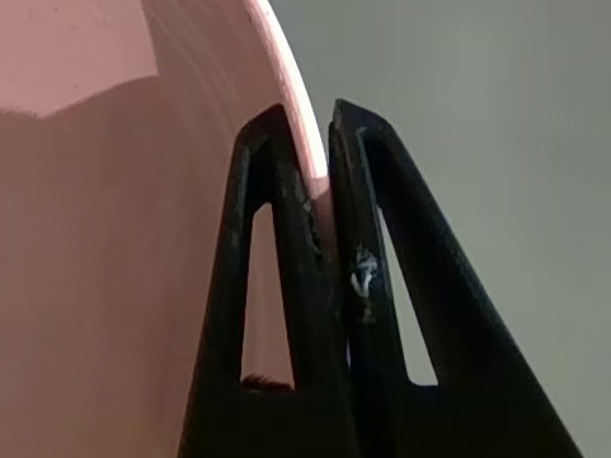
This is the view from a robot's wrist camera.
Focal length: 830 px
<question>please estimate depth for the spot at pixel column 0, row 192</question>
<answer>17.4 cm</answer>
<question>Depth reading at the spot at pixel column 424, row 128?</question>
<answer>34.7 cm</answer>
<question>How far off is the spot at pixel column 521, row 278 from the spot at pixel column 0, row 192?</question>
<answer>22.3 cm</answer>
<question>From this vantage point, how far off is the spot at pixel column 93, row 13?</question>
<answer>15.7 cm</answer>
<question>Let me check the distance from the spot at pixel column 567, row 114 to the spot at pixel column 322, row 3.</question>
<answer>12.0 cm</answer>
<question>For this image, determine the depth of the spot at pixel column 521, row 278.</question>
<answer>33.6 cm</answer>
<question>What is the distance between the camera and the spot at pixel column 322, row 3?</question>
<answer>36.3 cm</answer>
